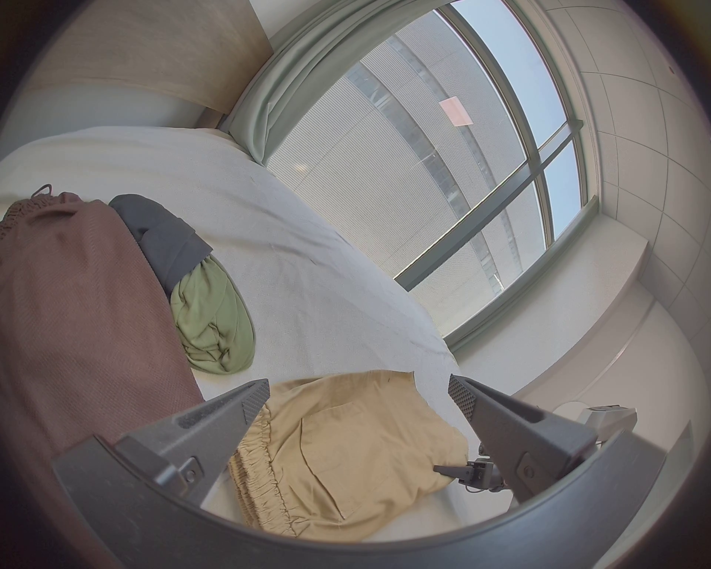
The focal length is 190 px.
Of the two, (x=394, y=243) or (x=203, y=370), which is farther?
(x=394, y=243)

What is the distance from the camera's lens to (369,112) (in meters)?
0.844

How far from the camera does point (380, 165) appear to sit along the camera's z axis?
104.3 cm

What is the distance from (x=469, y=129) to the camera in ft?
3.134

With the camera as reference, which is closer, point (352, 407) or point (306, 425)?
point (306, 425)

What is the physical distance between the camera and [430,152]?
103.5cm

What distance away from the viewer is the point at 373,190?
3.694 ft

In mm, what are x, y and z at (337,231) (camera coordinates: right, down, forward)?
(-101, -295, 1043)

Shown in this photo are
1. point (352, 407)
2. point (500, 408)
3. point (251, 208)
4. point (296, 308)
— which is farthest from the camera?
point (251, 208)

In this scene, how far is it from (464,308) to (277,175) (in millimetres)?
1967

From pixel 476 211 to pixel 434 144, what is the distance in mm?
613

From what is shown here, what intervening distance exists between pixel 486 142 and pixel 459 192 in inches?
17.47

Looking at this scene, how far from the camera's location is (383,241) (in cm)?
134.4

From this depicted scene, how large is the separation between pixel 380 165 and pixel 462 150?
0.611 metres

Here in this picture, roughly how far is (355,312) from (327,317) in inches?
5.40

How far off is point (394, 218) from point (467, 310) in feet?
4.214

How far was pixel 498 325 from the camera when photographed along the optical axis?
1698mm

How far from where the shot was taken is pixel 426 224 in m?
1.331

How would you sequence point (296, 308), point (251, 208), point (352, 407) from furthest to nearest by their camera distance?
point (251, 208) → point (296, 308) → point (352, 407)

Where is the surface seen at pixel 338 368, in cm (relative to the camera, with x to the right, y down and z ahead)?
(-3.1, 15.0, 32.7)

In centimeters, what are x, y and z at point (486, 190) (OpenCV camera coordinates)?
(103.6, -74.2, 124.1)

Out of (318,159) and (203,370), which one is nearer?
(203,370)

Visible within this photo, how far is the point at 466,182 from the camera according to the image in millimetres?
1182
